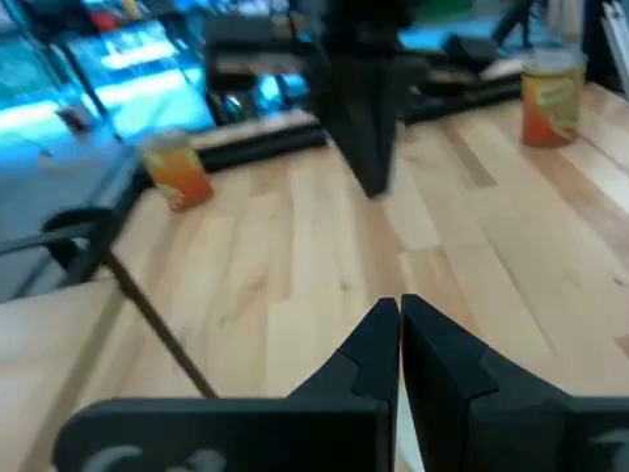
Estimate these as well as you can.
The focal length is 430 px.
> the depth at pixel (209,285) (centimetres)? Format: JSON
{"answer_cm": 46.1}
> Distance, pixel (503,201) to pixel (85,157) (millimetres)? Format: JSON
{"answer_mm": 3672}
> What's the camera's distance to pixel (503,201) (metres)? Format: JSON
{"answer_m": 0.442}
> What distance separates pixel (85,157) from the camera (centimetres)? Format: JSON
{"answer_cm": 348.6}
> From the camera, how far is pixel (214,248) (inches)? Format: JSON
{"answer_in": 20.3}
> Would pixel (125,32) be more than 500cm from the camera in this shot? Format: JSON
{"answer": false}
